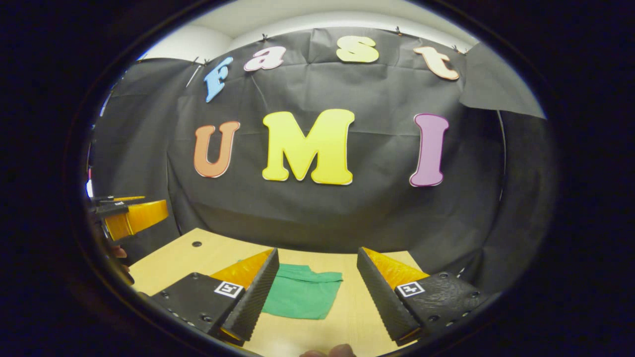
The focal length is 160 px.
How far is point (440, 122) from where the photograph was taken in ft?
1.451

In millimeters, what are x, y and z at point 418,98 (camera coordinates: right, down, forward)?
(412, -392, 467)

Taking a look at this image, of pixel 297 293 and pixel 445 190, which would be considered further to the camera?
pixel 445 190

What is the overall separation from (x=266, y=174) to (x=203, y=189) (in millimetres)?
372

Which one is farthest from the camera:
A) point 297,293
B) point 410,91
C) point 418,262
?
point 418,262

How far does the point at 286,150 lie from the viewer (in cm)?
56.5

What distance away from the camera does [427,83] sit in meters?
0.441

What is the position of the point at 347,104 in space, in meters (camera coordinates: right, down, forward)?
(0.109, -0.333, 0.522)

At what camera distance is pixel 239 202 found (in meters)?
0.612

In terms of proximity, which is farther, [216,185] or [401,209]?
[216,185]

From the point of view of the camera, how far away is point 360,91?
51.3 centimetres

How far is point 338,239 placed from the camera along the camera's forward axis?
23.86 inches

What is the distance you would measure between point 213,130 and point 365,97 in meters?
0.702

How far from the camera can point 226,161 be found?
603 mm

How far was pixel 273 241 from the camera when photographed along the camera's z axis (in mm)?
640

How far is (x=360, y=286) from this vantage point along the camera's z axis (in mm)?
416

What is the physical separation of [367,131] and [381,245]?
0.534m

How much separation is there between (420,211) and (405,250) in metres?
0.233

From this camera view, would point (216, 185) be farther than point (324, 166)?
Yes

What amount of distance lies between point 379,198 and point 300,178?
0.973 ft

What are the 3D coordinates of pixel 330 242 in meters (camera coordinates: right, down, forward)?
(0.051, 0.278, 0.613)

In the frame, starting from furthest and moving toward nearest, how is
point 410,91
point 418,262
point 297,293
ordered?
point 418,262 → point 410,91 → point 297,293

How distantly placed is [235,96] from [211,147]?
0.299 metres
